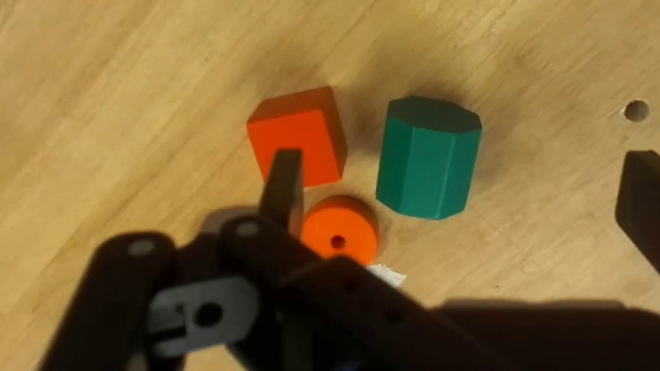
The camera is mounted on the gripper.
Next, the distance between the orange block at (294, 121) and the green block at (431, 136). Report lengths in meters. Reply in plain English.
They're about 0.054 m apart.
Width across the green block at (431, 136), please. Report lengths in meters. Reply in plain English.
0.036 m
